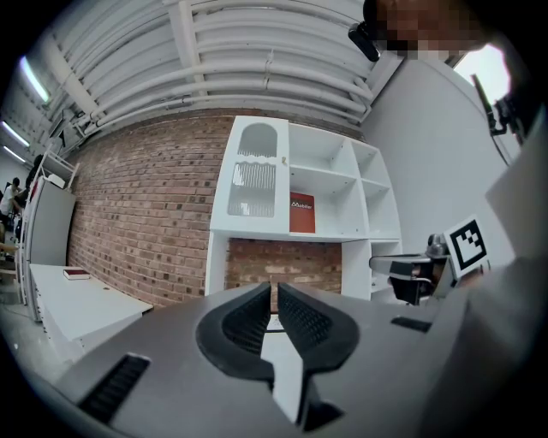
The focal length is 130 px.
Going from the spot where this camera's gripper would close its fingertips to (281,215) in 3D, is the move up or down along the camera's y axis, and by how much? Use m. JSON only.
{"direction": "up", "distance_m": 0.067}

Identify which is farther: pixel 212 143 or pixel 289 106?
pixel 289 106

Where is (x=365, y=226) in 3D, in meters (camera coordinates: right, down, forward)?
(0.452, 0.037, 0.559)

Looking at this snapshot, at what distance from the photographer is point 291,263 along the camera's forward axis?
0.769 m

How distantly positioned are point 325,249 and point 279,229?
1.631 ft

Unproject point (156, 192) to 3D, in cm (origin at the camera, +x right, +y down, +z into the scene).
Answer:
(-87.1, -20.0, 76.2)

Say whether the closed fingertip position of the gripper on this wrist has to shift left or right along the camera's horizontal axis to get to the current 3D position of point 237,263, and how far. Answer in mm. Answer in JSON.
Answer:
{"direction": "left", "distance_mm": 219}

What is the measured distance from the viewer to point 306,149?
818 millimetres

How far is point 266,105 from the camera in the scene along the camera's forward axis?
3.569 feet

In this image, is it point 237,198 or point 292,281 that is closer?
point 237,198

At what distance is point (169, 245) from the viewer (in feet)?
2.285

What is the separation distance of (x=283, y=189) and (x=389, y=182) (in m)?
0.728

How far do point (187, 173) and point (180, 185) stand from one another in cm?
10.6

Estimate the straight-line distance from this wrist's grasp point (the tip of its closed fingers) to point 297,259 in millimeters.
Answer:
714

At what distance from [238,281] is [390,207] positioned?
1038 mm

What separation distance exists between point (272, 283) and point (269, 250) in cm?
20.4

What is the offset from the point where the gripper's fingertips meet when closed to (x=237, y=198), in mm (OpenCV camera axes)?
(-148, -136, 388)

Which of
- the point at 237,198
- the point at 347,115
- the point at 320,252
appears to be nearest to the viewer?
the point at 237,198

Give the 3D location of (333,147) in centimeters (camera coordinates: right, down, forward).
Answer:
(41.6, -49.2, 78.0)

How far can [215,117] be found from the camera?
0.995 metres

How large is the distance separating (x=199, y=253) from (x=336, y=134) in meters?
1.131

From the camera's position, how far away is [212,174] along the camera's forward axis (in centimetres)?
84.5

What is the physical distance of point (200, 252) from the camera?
28.25 inches

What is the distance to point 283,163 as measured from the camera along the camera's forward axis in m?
0.554

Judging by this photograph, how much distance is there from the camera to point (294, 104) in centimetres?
109.2

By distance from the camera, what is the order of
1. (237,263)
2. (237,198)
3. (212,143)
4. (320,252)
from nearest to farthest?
(237,198) < (237,263) < (320,252) < (212,143)

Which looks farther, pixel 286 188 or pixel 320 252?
pixel 320 252
